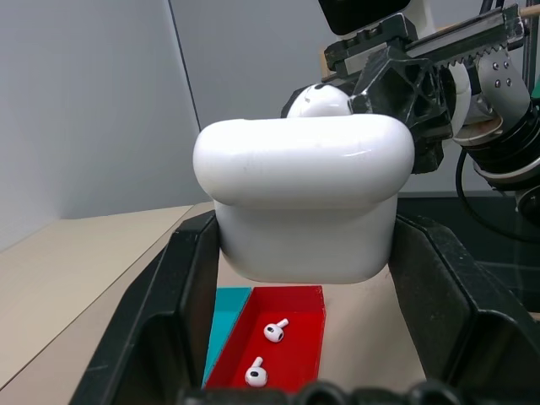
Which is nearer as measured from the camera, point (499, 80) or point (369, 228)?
point (369, 228)

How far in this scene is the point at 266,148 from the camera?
7.0 cm

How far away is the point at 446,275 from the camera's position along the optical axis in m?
0.065

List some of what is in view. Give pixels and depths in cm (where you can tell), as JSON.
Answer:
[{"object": "red tray", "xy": [299, 316], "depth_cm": 33.4}, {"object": "white case", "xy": [303, 202], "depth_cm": 7.4}, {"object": "blue tray", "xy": [226, 325]}]

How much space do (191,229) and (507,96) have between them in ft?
0.769

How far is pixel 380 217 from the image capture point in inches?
3.28

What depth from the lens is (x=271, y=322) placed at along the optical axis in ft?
1.093

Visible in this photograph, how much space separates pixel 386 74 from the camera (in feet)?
0.289

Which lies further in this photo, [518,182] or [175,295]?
[518,182]

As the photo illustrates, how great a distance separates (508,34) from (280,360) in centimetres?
26.8

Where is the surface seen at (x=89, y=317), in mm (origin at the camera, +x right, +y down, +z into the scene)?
(-229, 145, 415)

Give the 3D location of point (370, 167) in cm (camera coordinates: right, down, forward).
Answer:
(2.0, -0.7, 6.7)

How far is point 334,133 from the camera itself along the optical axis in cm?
6.9

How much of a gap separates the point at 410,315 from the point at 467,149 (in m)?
0.227

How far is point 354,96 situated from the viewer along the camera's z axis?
8.7 centimetres

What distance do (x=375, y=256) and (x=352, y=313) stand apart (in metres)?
0.264

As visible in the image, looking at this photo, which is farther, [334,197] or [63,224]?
[63,224]

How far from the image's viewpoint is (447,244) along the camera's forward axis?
2.85 inches
